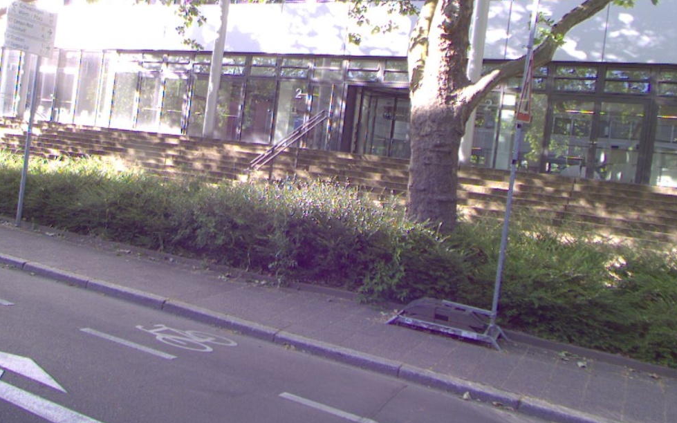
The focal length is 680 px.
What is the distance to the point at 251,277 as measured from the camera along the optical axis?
29.9 ft

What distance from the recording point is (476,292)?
8180mm

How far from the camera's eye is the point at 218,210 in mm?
9361

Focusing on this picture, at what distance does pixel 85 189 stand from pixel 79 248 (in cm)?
172

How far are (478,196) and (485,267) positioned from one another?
24.3 feet

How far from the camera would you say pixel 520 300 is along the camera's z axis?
7960 millimetres

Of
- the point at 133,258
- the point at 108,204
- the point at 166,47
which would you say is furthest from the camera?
the point at 166,47

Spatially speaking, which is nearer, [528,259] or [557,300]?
[557,300]

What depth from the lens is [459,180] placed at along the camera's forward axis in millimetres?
9138

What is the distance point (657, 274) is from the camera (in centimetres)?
860

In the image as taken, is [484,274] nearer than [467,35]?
Yes

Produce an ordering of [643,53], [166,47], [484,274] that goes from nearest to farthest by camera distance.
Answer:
[484,274]
[643,53]
[166,47]

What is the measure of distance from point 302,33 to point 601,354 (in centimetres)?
1749

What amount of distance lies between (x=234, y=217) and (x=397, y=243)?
7.96 feet

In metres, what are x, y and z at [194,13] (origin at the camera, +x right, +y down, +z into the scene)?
(-2.68, -3.57, 12.38)

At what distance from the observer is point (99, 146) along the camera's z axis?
20.1m

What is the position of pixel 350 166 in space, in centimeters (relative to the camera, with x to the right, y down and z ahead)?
(27, -109, 1743)

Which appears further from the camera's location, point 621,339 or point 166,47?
point 166,47

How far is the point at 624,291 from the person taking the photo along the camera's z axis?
838cm

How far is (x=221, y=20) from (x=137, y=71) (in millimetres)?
7700

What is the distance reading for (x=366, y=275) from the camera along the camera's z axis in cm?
871

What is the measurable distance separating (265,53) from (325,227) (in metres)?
15.9

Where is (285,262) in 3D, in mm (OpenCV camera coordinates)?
(-691, 632, 8879)
